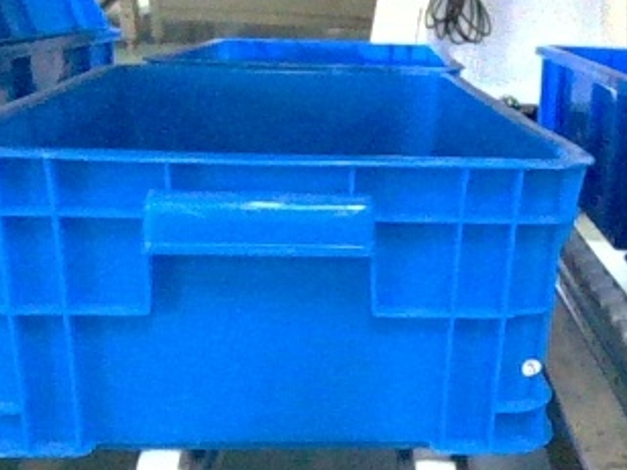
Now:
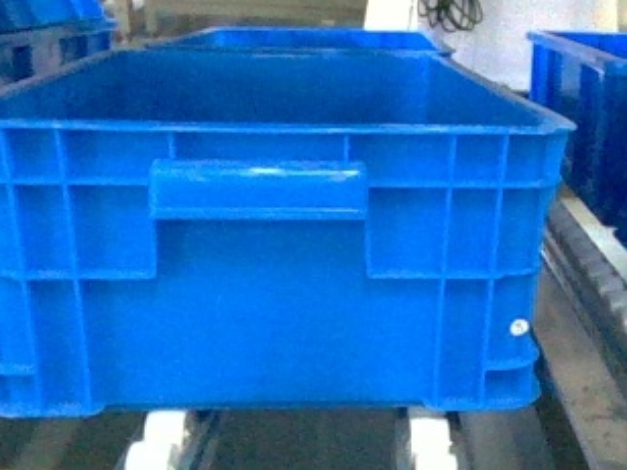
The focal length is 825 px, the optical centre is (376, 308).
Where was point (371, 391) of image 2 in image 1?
[375, 433]
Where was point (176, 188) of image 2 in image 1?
[171, 221]
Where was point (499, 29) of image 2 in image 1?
[508, 42]
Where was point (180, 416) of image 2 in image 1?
[174, 455]
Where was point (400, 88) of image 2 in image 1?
[408, 109]
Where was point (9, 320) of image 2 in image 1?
out of view
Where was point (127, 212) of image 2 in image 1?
[119, 246]
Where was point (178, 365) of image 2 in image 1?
[172, 403]
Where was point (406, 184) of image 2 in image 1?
[414, 219]
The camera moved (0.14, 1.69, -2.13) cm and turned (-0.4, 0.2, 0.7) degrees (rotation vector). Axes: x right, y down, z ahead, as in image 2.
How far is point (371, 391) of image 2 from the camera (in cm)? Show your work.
Same point in image 1: (375, 433)
Lens distortion: small
Corrected for the turn = (375, 433) rotated by (0.4, -0.2, -0.7) degrees = (374, 427)
Shift in y = 427 - 391 = 36 px
Pixels from centre = 427 - 308 = 119 px
Depth = (focal length × move down - pixels from centre × move ahead) / shift = (825 × 1.69 - 119 × (-2.13)) / 36 = (1394.25 - (-253.47)) / 36 = 1647.72 / 36 = 45.8 cm
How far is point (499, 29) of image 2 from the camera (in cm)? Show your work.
Same point in image 1: (508, 42)
Lens distortion: small
Corrected for the turn = (508, 42) rotated by (0.4, -0.2, -0.7) degrees = (502, 34)
Shift in y = 34 - 29 = 5 px, too small to triangulate
Estimated depth ≈ 160.5 cm
